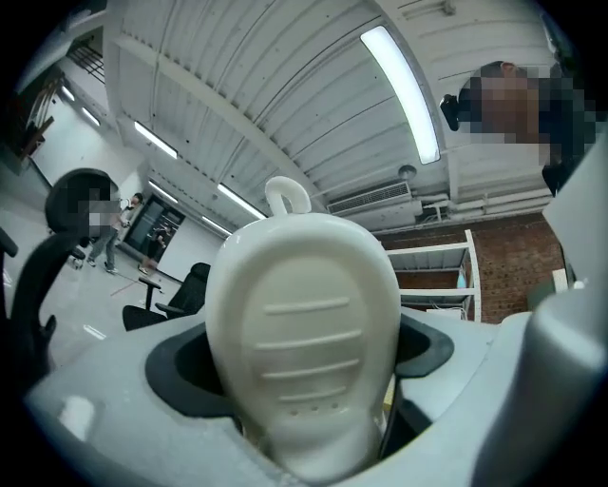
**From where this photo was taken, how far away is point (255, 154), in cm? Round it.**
197 cm

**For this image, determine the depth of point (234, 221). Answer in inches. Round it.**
171 in

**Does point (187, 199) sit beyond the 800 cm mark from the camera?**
nope

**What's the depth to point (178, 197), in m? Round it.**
3.48 m

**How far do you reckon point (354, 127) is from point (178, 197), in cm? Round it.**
497 cm

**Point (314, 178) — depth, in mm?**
2102 mm

